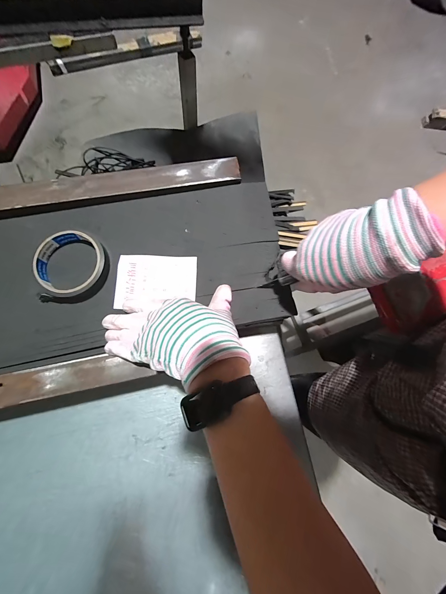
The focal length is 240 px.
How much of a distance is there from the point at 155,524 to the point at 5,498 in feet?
0.672

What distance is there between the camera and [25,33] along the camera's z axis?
2.210 feet

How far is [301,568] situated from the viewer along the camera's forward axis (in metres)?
0.146

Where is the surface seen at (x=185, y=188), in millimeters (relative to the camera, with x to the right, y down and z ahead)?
(-55, -159, 351)

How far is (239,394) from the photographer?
7.47 inches

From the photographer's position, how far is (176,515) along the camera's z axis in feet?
1.054

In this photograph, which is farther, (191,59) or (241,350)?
(191,59)

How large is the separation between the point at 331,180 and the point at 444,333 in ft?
4.897

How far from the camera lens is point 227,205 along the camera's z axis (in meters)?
0.355

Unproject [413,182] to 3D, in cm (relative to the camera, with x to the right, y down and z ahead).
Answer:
(122.9, -74.1, 154.4)

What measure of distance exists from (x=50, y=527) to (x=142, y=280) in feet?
1.114

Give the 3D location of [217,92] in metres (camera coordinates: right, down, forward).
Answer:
(-0.036, -1.345, 1.574)

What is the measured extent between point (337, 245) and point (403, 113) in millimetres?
2019

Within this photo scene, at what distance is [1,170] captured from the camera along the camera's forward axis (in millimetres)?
1296

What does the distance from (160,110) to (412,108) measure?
1.600m

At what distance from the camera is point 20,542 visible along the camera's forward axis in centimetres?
30.5

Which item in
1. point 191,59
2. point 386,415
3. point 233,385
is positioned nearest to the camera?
point 233,385

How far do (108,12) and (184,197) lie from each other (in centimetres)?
81.5

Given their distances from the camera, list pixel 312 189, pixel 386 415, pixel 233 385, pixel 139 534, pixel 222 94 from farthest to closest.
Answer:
pixel 222 94 → pixel 312 189 → pixel 386 415 → pixel 139 534 → pixel 233 385

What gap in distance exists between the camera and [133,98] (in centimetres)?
148.5

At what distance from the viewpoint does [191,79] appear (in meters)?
0.871

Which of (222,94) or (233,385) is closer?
(233,385)

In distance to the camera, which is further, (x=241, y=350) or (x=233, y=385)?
(x=241, y=350)
